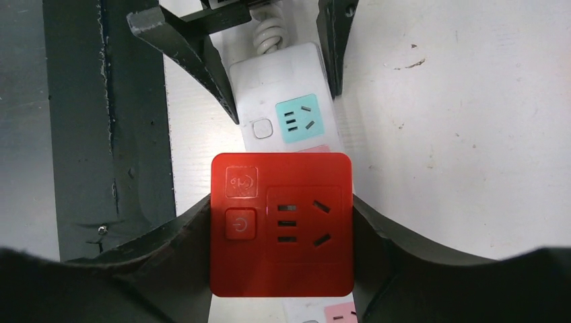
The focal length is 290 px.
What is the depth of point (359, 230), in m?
0.112
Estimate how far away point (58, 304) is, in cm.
4.5
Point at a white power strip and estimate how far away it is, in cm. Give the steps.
Pixel: (282, 94)
Edge pixels: (238, 115), (330, 96)
Size in pixels = sqrt((330 - 238)**2 + (115 - 96)**2) = 94 px
Physical size ~ 7.5 cm
Distance from the camera = focal length * physical size / size in pixels = 290 * 7.5 / 94 = 23.1 cm
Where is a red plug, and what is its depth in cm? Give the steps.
Pixel: (282, 200)
Edge pixels: (281, 153), (281, 296)
Size in pixels = 296 - 153 = 143 px
Physical size ~ 5.7 cm
Distance from the camera = focal length * physical size / size in pixels = 290 * 5.7 / 143 = 11.6 cm
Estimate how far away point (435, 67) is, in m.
0.248
